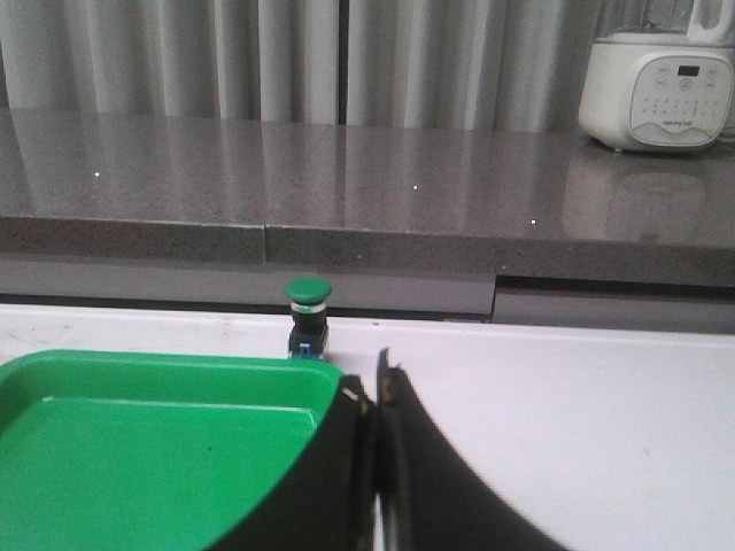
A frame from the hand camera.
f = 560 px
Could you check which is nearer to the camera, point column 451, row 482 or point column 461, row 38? point column 451, row 482
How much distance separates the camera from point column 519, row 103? 1125 mm
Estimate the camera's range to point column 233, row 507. 341 mm
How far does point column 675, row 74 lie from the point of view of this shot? 846 mm
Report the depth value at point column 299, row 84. 1136 mm
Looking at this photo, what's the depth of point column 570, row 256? 533 mm
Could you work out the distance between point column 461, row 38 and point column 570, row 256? 692 mm
